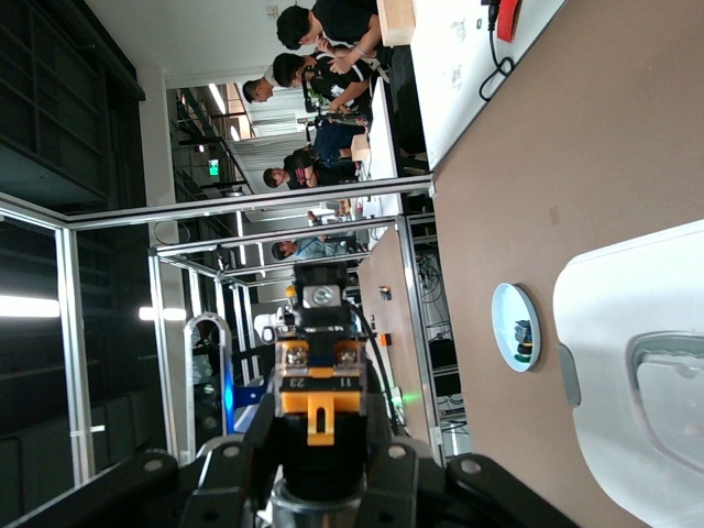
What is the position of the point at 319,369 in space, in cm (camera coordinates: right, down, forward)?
(-1.2, 3.5, 14.3)

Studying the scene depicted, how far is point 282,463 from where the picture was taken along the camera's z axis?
0.14 metres

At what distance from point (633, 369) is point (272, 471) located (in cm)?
33.5

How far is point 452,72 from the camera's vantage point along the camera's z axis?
3.632ft

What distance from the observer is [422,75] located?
1386 millimetres

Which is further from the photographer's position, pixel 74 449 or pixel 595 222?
pixel 74 449

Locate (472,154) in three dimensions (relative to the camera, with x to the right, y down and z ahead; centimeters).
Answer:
(29.0, -27.5, 104.8)

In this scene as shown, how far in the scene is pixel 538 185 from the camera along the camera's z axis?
0.76 meters

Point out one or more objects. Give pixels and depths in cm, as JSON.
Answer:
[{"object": "orange switch", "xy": [319, 388], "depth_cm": 13.9}]

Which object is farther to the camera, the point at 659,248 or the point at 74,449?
the point at 74,449

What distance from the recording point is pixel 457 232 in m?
1.23

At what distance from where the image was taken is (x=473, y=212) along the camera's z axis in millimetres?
1086

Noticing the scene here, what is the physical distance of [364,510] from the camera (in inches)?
3.48

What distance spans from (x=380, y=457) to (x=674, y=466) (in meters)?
0.33

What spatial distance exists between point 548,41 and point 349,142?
2667 mm

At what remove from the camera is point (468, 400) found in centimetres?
132.6

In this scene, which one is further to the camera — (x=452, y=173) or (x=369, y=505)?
(x=452, y=173)

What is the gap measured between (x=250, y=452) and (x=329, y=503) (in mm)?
34
